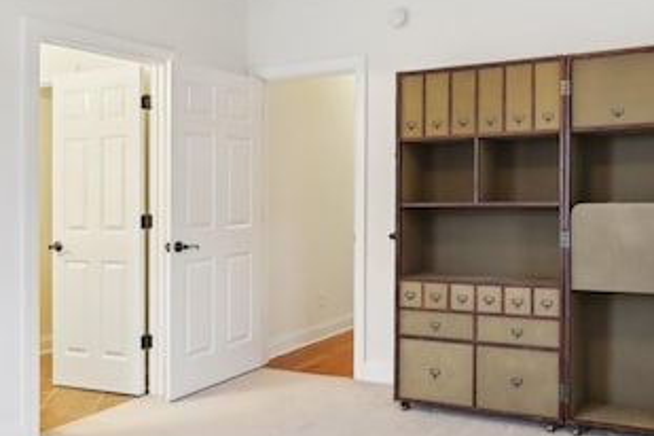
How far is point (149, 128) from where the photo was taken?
4329 mm

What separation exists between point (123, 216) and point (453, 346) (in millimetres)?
2232

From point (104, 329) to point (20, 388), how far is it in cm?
93

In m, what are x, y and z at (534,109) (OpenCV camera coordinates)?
(1.08, -0.57, 3.22)

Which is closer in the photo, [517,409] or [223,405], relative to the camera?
[517,409]

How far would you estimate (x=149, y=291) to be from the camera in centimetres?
434

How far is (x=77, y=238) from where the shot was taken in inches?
181

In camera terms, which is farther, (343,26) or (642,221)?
(343,26)

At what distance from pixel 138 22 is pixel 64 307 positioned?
1933mm

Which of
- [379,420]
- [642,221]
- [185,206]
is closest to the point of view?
[642,221]

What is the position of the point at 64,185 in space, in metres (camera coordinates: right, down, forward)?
(-1.67, -0.22, 4.68)

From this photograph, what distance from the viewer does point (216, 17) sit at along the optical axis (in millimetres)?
4657

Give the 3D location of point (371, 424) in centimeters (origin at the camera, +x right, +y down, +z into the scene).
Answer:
(26, 110, 353)

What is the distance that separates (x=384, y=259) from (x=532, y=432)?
4.98ft

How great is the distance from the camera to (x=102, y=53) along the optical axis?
13.0ft

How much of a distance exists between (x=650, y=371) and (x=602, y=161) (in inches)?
44.8

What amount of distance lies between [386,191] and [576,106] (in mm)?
1509

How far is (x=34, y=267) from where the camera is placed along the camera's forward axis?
3.64 m

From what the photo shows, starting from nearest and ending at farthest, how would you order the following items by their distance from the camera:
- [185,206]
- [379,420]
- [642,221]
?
[642,221]
[379,420]
[185,206]

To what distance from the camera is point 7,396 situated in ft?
11.6

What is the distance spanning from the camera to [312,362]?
16.1 feet

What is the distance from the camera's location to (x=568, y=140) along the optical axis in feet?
10.2
